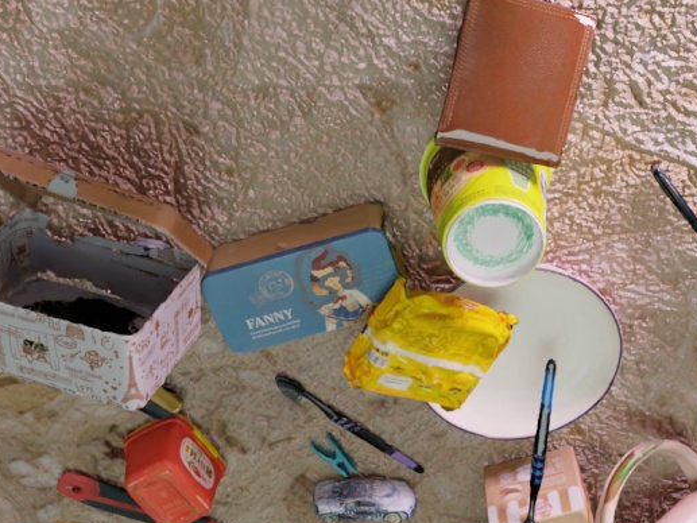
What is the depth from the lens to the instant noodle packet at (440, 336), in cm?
106.5
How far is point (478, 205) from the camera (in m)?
0.94
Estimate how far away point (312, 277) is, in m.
1.05
